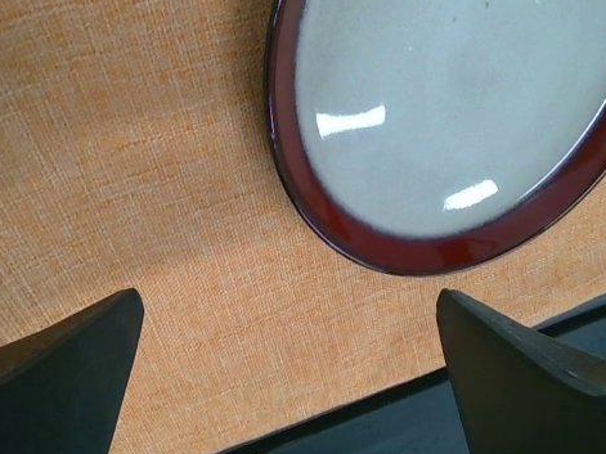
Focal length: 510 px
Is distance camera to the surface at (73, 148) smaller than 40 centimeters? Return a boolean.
True

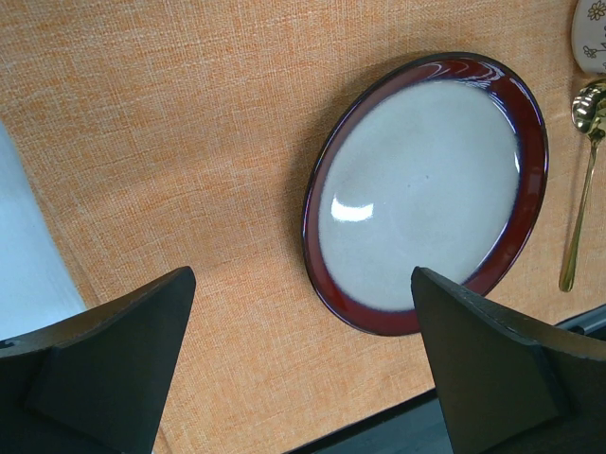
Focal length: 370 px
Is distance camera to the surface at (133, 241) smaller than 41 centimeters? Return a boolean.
True

